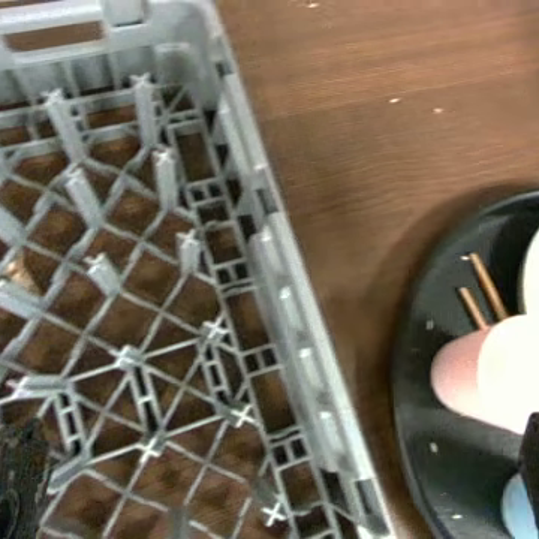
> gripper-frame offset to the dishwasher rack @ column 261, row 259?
18mm left, 68mm down, 231mm forward
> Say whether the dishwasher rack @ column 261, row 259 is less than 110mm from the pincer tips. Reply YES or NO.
NO
